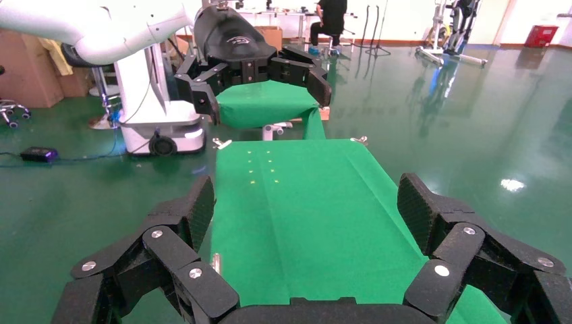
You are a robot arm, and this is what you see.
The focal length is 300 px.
From the viewpoint of this photo, the spot at (499, 95) is 3.28 m away.
Looking at the spot at (231, 33) and the spot at (67, 196), what sits nearer the lens is the spot at (231, 33).
The depth gap between the spot at (236, 259) and the farther spot at (121, 167) is 1.28 m.
Seen from the camera, the spot at (68, 138) lies at a depth of 2.34 m.
The distance between the lens and the spot at (132, 112) is 2.01 m.
